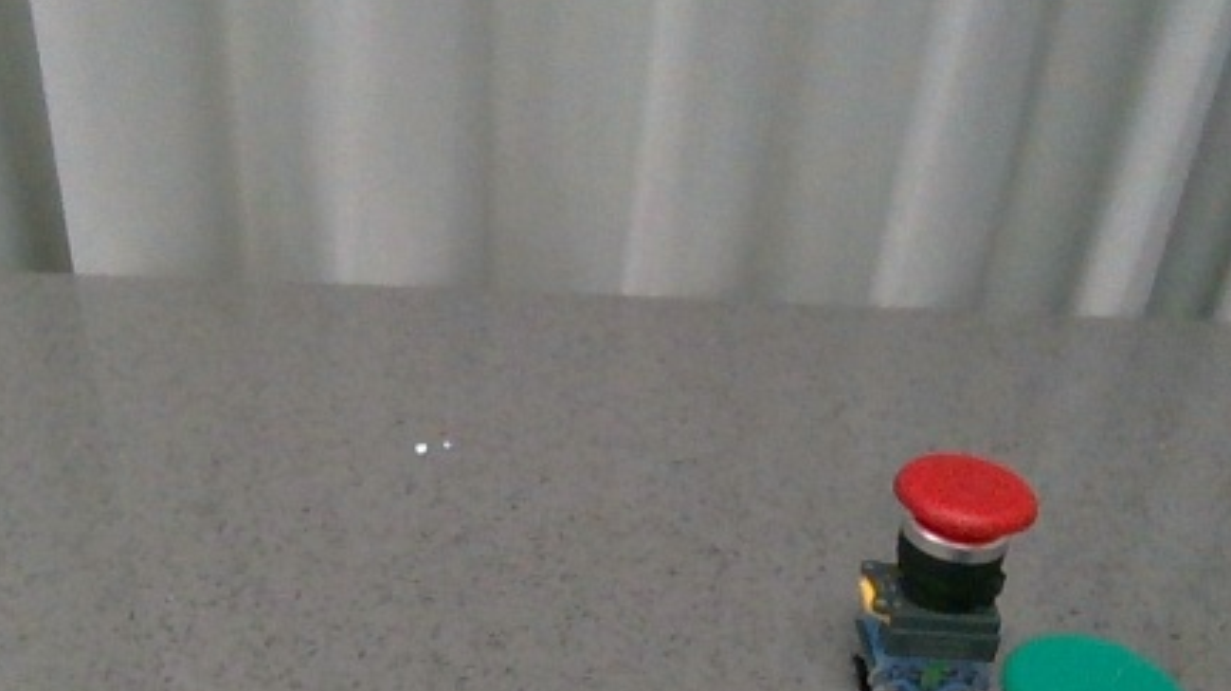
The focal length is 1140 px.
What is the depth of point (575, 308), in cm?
62.1
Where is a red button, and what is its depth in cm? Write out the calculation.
Position in the image: (968, 499)
Edge pixels: (899, 500), (1036, 500)
Apparent size = 1036 - 899 = 137 px
Actual size ≈ 3.6 cm
Distance from the camera = focal length × actual size / apparent size = 1140 × 3.6 / 137 = 30.0 cm
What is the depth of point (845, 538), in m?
0.428
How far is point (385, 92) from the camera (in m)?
0.595
